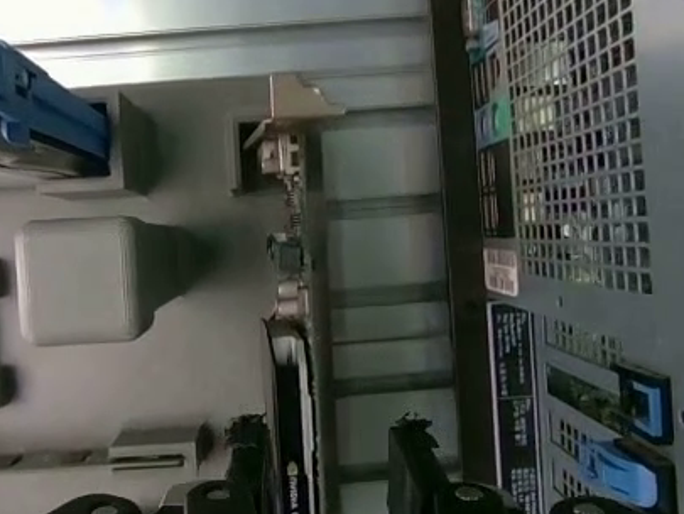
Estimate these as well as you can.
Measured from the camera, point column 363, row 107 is thirty centimetres away.
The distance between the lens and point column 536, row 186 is twenty-three centimetres.
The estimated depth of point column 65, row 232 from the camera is fifteen centimetres.
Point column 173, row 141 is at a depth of twenty-nine centimetres.
